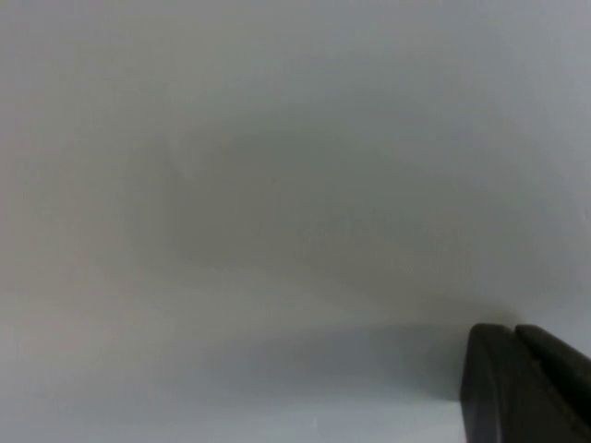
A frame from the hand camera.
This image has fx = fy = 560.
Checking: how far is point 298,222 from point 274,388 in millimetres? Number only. 38
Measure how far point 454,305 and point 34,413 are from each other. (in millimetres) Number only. 96
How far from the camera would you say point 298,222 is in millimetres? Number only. 126
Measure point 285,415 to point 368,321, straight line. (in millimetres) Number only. 28
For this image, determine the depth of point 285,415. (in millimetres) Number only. 127
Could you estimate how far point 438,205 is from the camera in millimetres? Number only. 127
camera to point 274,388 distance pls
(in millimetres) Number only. 127
